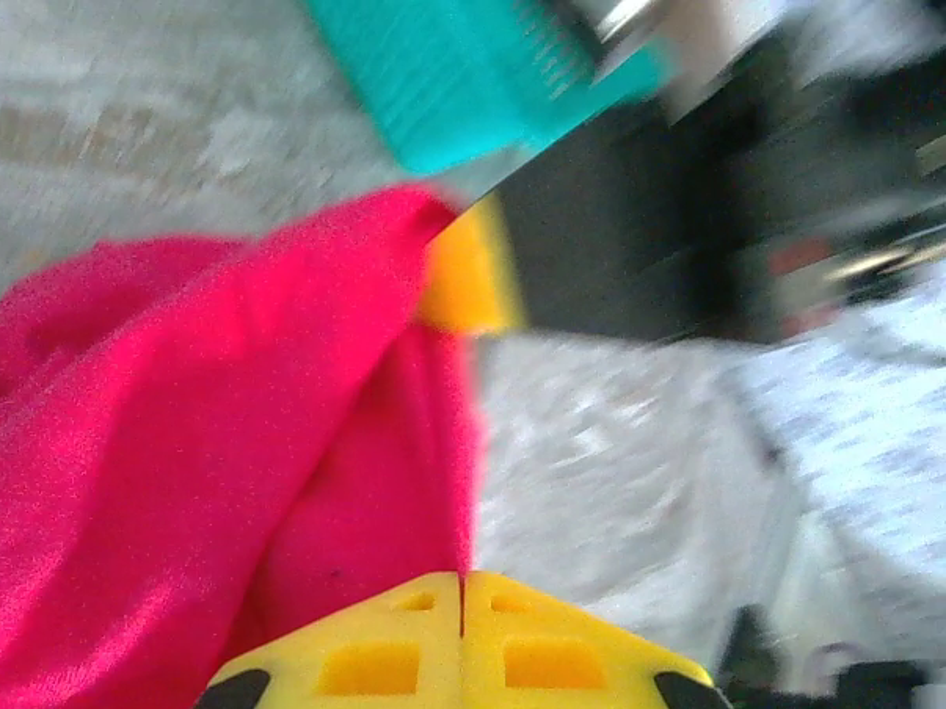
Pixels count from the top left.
What's the distance from my viewpoint to the red cloth at pixel (209, 438)?
Options: 17 cm | 10 cm
=> 17 cm
Left of the end effector or right of it, where's the red cloth at pixel (209, 438)?
Options: left | right
=> left
